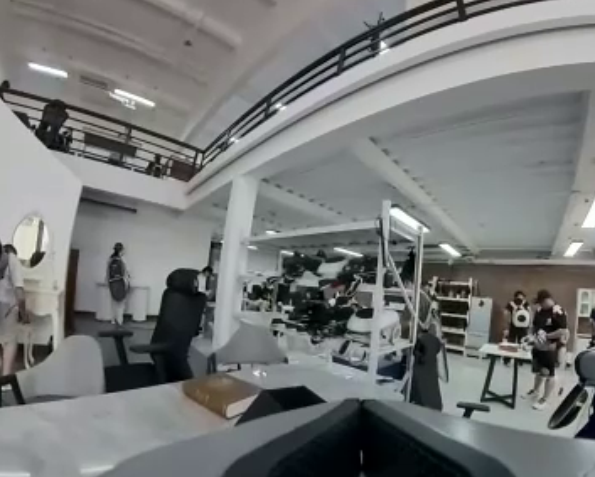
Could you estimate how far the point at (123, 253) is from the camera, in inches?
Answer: 197.7in
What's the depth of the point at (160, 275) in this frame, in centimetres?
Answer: 552.7cm
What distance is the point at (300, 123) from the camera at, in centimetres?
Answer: 242.8cm
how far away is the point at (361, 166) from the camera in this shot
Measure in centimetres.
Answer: 306.2cm
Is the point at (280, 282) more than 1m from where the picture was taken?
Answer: Yes
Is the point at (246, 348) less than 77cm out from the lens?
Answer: No
